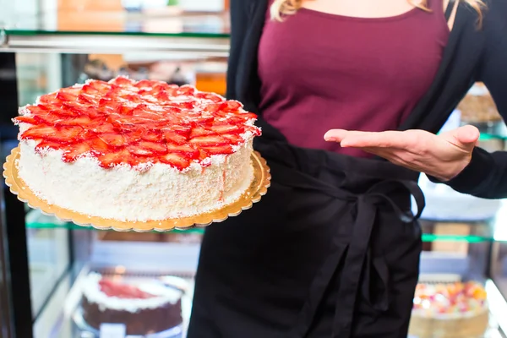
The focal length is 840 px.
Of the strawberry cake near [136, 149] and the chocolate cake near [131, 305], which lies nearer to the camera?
the strawberry cake

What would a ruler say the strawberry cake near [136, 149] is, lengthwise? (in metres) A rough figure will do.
0.30 metres

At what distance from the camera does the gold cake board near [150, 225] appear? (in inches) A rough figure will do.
41 inches

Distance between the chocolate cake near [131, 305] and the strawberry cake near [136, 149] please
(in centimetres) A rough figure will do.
72 centimetres

